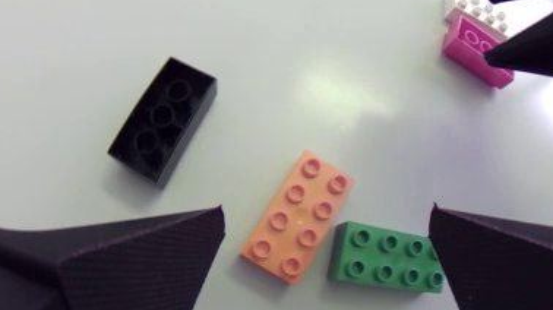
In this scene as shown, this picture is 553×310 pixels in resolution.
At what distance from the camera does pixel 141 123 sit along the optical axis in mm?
164

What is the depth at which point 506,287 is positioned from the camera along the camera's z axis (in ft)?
0.19

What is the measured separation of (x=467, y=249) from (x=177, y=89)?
0.15 m

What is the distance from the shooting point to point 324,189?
16.8 centimetres

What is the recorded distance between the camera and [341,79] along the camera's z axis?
210 millimetres

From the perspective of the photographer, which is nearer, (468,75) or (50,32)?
(50,32)

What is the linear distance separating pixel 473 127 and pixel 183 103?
0.658 ft

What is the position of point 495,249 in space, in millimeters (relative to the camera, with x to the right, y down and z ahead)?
(49, 23, 62)

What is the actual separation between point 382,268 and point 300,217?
50 mm

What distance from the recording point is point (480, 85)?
230 mm

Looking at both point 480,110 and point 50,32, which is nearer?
point 50,32

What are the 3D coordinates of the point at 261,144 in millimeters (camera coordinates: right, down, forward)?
(-9, -6, 190)

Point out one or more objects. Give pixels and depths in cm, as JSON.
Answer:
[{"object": "black brick", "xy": [166, 117], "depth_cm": 17.0}, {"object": "orange eight-stud plastic brick", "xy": [297, 214], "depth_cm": 16.2}, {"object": "green eight-stud brick", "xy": [386, 255], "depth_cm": 16.0}]

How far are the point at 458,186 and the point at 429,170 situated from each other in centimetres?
2.6

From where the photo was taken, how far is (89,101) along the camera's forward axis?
7.16 inches

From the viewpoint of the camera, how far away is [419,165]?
0.656 feet

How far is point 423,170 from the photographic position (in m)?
0.20
